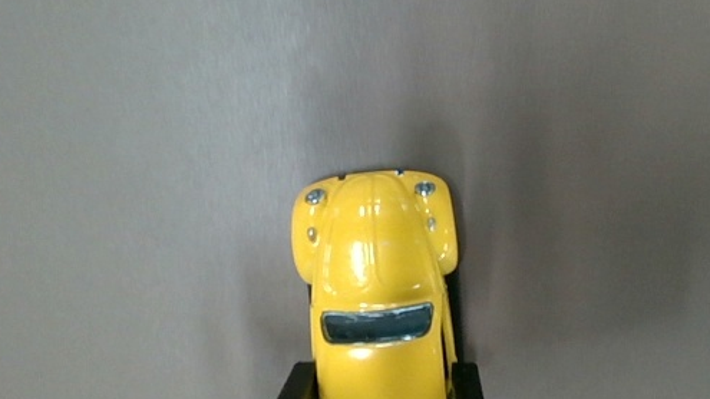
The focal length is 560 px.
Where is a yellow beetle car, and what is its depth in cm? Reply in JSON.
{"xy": [375, 233], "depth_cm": 14.7}
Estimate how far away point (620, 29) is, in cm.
16.7
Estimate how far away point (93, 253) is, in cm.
17.1
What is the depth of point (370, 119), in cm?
16.8
